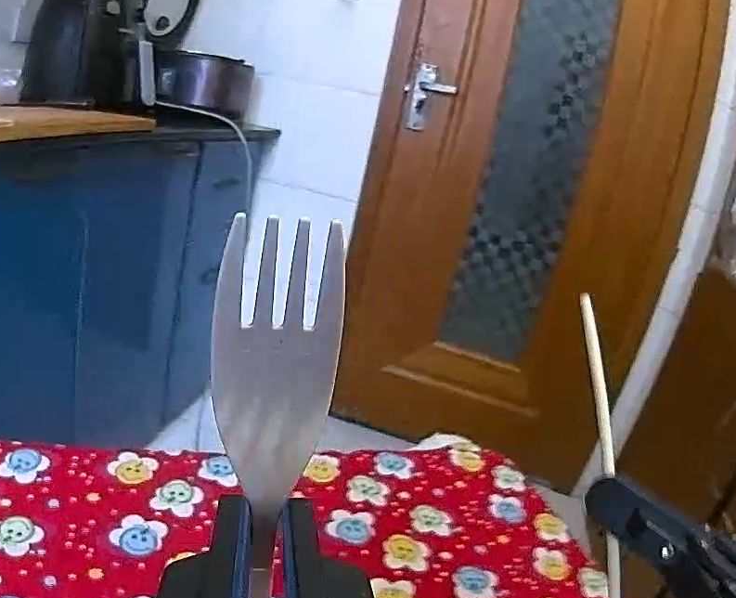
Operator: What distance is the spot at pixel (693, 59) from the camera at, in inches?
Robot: 49.5 inches
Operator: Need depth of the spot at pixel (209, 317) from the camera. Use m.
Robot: 1.482 meters
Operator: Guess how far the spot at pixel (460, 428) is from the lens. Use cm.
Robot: 163.5 centimeters
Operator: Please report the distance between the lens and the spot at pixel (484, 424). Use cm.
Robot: 162.1 centimeters
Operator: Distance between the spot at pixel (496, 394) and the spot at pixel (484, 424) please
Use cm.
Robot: 10.0 centimeters
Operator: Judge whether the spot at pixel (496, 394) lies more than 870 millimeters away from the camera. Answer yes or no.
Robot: yes
